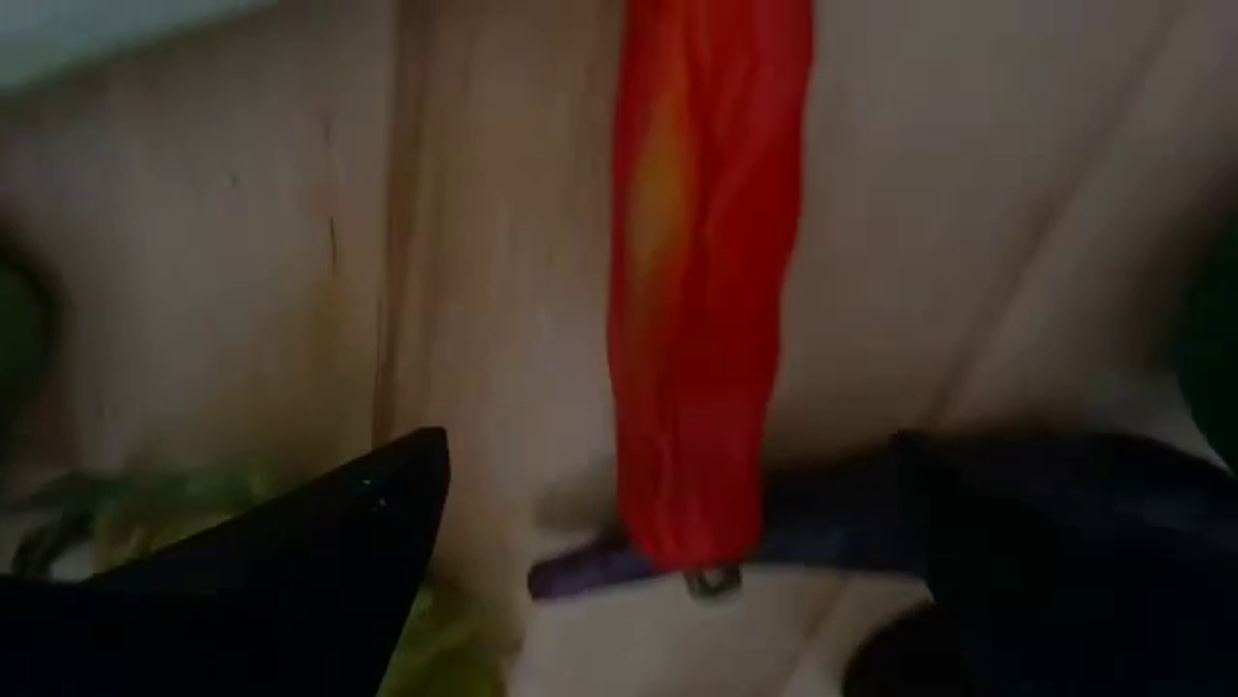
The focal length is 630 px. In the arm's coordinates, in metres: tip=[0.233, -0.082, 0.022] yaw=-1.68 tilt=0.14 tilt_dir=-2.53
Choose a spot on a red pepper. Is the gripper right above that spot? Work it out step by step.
Red pepper: at (705, 291)
Where the gripper would land: (673, 435)
Offset right in the picture ≈ 0.004 m
Offset up in the picture ≈ 0.030 m
Picture right, in the arm's axes = (cos(yaw), sin(yaw)) = (cos(-1.68), sin(-1.68)) = (-0.109, -0.994)
Picture up, in the arm's axes = (-sin(yaw), cos(yaw)) = (0.994, -0.109)
Move = offset right × picture right + offset up × picture up = 0.004 × (-0.109, -0.994) + 0.030 × (0.994, -0.109) = (0.029, -0.007) m
Target = tip + move = (0.233, -0.082) + (0.029, -0.007) = (0.262, -0.089) m
Distance to move = √(0.029² + (-0.007)²) = 0.030 m
Lined up (within 0.02 m)? 0.030 ≥ 0.02, so no
